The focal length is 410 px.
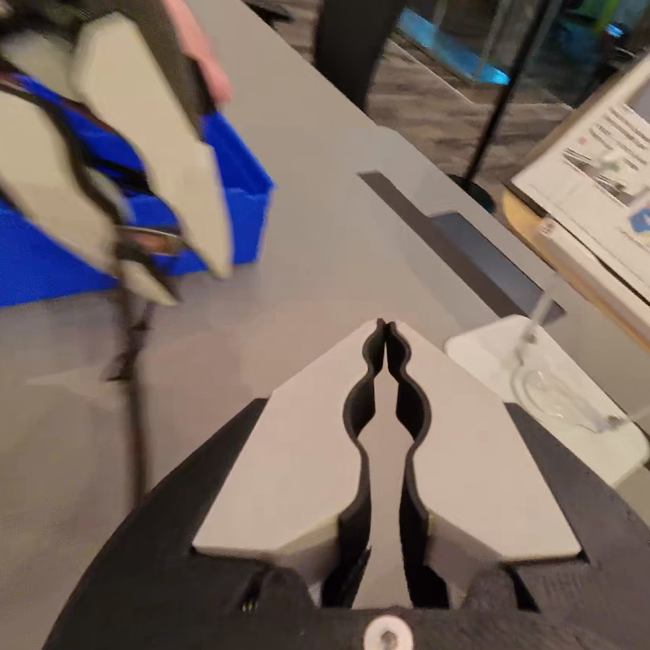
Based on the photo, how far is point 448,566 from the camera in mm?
65

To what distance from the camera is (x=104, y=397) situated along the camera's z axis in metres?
0.368

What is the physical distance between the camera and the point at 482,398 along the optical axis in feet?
0.295

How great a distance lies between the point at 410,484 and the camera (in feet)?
0.236

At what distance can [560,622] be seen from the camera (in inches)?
1.84

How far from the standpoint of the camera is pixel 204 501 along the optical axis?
7.2 cm

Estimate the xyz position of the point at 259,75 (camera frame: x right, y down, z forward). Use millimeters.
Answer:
(-111, -484, 895)

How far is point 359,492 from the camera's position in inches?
2.76

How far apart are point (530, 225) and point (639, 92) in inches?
5.61

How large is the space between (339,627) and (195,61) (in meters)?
0.213

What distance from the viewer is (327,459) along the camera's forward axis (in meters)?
0.078

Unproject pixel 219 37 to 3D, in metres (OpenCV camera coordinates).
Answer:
(-0.202, -0.593, 0.976)

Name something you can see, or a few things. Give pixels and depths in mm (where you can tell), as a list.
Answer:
- dark cable (133, 384)
- dark strip (455, 257): 594 mm
- blue bin (238, 206): 434 mm
- grey table (321, 248): 552 mm
